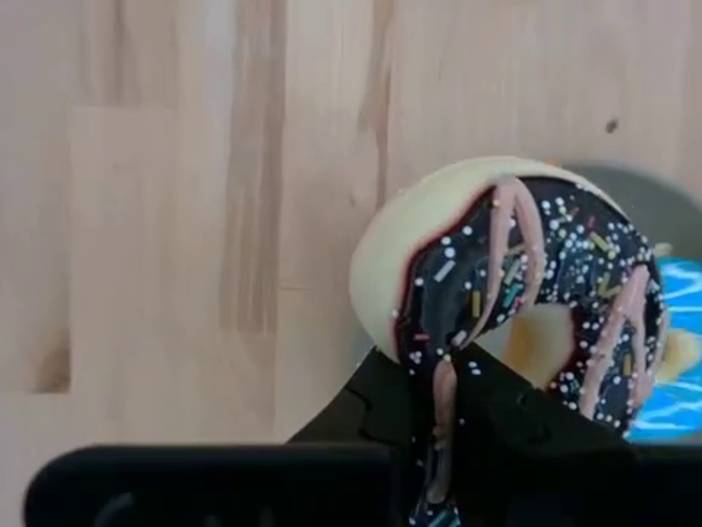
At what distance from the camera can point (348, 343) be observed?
220mm

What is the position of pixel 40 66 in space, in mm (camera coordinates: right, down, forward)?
(-135, -85, 211)

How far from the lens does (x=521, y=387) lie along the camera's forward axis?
7.2cm

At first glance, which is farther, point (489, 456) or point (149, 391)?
point (149, 391)

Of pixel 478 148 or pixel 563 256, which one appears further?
pixel 478 148

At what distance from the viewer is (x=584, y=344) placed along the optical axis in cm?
10.1

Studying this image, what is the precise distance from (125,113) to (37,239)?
0.225ft

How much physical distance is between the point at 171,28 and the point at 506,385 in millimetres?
210

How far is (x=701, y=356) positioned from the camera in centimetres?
19.4

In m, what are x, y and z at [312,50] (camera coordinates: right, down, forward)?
(-0.017, -0.095, 0.211)

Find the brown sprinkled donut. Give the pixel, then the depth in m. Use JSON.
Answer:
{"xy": [521, 278], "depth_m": 0.090}

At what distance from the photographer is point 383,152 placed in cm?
21.4

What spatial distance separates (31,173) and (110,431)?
0.121 m

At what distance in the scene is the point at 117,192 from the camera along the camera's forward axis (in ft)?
0.705

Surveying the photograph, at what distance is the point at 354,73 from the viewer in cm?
21.1

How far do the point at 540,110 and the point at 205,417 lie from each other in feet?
0.691

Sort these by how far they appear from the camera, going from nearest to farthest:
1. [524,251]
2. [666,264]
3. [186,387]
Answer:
[524,251], [666,264], [186,387]

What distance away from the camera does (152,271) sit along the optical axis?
21.8 centimetres
